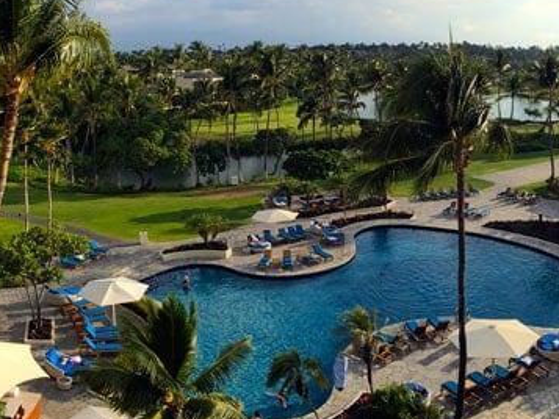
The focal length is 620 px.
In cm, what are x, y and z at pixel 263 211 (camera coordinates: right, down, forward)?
(-87, 11, 3556)

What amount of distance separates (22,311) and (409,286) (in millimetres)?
16735

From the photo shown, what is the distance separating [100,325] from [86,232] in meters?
14.2

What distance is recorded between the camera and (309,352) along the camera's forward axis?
2296 centimetres

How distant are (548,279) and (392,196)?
1701 centimetres

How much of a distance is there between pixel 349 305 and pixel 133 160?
3286cm

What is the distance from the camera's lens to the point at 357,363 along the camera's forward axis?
21.3m

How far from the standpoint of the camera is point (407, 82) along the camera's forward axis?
14.7 meters

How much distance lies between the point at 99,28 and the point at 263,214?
78.0 ft

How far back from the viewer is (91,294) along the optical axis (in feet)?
78.6

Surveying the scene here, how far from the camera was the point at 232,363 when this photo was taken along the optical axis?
11137mm

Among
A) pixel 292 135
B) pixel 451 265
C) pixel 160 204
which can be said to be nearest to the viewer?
pixel 451 265

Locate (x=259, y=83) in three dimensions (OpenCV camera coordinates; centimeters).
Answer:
(-187, -1173, 5717)

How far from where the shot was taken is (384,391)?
14.6 m

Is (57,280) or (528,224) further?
(528,224)

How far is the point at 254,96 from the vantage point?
2281 inches

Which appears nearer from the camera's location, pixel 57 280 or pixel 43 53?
pixel 43 53

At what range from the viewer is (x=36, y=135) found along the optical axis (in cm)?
3319

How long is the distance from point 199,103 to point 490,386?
44123 mm

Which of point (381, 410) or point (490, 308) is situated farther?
point (490, 308)

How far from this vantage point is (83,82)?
1987 inches

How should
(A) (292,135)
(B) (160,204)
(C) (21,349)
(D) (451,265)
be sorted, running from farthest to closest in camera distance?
(A) (292,135)
(B) (160,204)
(D) (451,265)
(C) (21,349)

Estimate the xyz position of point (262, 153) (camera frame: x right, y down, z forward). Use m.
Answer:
(-1.87, -6.19, 68.57)
